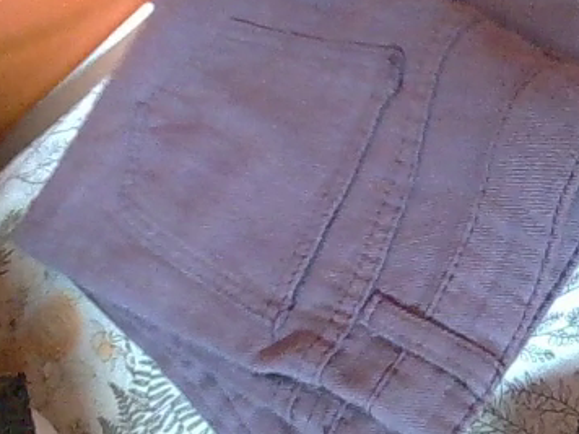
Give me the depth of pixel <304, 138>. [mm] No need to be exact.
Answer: Pixel <304, 138> sits about 284mm away.
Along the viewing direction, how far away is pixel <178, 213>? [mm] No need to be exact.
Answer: Roughly 308mm from the viewpoint.
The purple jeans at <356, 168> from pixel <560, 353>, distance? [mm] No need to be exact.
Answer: Approximately 107mm.
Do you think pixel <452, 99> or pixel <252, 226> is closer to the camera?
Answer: Looks like pixel <452, 99>.
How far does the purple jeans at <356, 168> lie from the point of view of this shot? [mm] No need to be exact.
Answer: 263mm or so.
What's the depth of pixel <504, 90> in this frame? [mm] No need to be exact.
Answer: The depth is 214mm.
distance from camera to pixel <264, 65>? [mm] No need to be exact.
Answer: Depth: 306mm.
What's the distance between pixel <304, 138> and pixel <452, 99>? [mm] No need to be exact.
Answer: I'd say 75mm.
